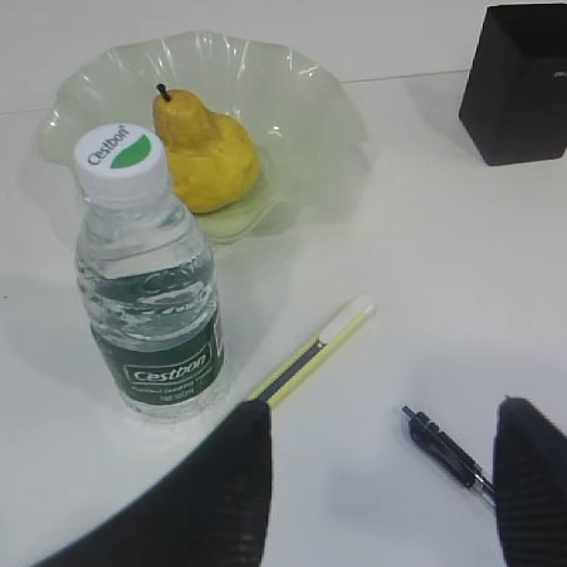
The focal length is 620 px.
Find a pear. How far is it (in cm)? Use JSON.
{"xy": [209, 151], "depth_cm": 41.1}
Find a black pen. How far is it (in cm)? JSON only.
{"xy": [446, 453], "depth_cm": 35.2}
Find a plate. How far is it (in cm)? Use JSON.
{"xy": [309, 101], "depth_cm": 49.0}
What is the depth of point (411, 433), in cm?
36.2
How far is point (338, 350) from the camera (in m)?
0.397
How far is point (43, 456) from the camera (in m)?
0.335
